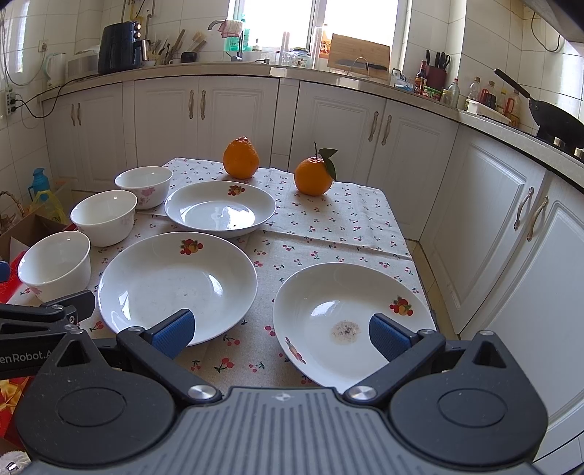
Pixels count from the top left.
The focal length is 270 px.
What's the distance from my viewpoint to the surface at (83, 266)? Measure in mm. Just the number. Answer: 248
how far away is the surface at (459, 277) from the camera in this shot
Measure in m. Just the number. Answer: 0.912
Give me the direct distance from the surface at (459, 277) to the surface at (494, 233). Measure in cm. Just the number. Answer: 25.6
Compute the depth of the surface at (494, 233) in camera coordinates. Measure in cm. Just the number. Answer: 71.5
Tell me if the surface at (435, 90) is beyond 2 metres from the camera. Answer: no
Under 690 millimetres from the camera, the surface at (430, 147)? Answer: no
